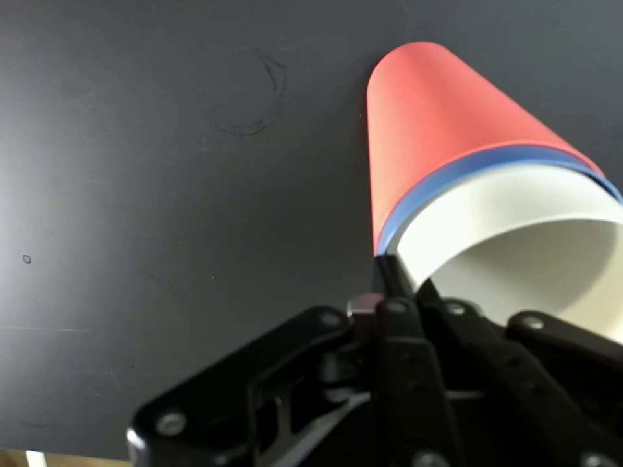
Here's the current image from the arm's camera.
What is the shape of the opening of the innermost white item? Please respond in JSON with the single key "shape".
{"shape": "round"}
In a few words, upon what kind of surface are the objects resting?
A smooth, dark, scuffed surface
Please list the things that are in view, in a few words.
Nested cups, black gripper, dark surface
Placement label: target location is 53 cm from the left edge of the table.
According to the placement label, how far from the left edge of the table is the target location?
The target location is 53 cm from the left edge of the table.
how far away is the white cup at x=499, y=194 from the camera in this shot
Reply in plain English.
Maybe 14.3 cm.
